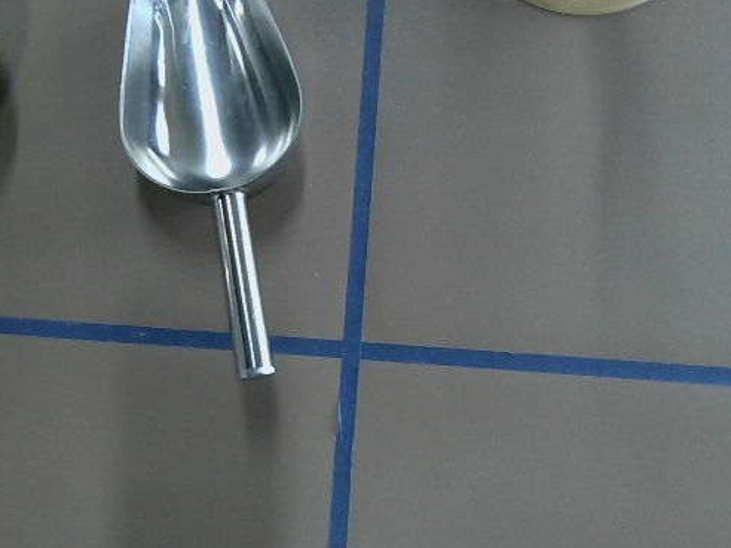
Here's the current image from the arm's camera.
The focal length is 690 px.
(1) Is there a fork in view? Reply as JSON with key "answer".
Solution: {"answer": "no"}
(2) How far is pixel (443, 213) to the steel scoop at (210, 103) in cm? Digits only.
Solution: 14.5
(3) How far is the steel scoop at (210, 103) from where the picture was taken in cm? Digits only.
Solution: 37.7
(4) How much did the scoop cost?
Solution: The photo can't tell me what the scoop cost.
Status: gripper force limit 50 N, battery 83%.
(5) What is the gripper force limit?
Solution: 50 N
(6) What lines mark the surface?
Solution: Crossing blue lines
